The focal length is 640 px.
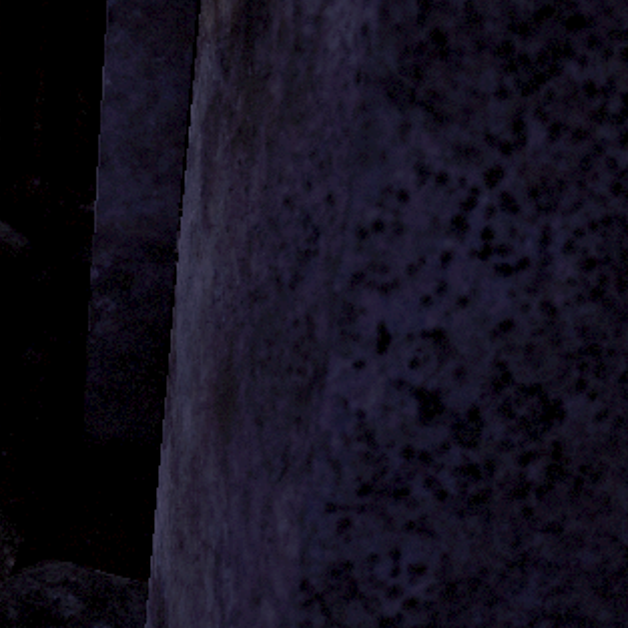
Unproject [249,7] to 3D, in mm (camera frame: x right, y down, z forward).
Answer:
(-57, -279, 579)

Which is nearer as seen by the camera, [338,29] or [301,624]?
[338,29]

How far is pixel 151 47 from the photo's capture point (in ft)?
15.8

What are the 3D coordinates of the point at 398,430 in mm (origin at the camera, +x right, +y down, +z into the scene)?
(53, 71, 394)

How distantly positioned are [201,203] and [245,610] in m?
0.45

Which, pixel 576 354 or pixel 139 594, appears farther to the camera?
pixel 139 594

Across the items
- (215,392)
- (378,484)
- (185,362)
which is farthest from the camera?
(185,362)

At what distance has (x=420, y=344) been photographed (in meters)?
0.38

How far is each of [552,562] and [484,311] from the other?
22 centimetres

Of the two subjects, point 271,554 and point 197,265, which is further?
point 197,265

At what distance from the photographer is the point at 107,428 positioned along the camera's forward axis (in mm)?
5594

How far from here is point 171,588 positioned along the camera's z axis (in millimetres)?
854

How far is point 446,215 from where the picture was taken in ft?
1.19

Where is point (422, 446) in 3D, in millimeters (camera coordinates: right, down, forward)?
(69, 83, 404)

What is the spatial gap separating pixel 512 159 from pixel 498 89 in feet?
0.14

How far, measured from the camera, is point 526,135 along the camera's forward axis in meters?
0.36

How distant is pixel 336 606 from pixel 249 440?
148 mm

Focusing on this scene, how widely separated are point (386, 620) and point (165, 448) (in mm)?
587

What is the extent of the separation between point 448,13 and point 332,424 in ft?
0.77

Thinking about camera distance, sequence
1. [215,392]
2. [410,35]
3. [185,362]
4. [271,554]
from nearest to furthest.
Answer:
[410,35] → [271,554] → [215,392] → [185,362]

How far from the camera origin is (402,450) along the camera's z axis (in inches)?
15.7

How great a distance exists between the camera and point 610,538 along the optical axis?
490 millimetres

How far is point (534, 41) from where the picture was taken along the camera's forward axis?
347 millimetres
